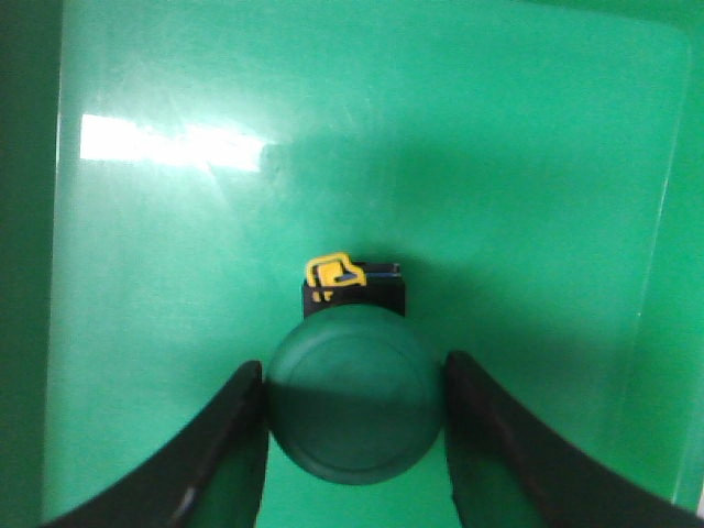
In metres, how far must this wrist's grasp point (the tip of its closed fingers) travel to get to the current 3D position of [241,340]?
0.08

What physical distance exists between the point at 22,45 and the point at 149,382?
0.11m

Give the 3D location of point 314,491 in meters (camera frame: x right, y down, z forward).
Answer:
(-0.015, 0.086, 0.195)

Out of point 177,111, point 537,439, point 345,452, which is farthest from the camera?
point 177,111

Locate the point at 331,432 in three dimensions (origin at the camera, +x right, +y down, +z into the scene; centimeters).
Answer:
(-0.5, 3.4, 10.2)

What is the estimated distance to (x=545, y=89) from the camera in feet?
0.62

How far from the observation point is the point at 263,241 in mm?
187

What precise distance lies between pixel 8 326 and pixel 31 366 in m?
0.02

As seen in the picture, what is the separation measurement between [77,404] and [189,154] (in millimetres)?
94

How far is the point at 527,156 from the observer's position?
192 millimetres

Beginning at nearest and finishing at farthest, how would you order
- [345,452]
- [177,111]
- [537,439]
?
[537,439] < [345,452] < [177,111]

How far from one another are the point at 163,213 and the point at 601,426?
0.568 ft

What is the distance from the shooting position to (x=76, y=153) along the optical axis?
0.18 m

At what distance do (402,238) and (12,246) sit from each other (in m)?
0.12

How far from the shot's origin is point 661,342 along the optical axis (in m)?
0.19

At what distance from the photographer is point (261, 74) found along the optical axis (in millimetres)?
183

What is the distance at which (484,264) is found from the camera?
0.19 metres

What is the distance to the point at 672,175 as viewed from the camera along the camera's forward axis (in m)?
0.19

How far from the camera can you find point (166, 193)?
0.600 feet

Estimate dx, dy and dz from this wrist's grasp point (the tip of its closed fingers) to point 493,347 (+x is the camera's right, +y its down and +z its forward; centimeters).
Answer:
(4.9, 0.2, 7.7)

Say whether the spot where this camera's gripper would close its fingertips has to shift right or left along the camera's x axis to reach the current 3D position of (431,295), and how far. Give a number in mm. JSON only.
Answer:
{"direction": "right", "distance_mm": 26}

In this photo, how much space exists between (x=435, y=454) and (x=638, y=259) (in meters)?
0.14

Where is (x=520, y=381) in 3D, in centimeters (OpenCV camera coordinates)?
(5.9, 4.6, 19.5)

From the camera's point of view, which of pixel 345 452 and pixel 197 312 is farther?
pixel 197 312

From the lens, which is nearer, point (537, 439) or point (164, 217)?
point (537, 439)

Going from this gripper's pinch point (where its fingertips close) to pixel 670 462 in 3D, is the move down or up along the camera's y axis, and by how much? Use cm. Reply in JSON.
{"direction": "down", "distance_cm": 3.9}
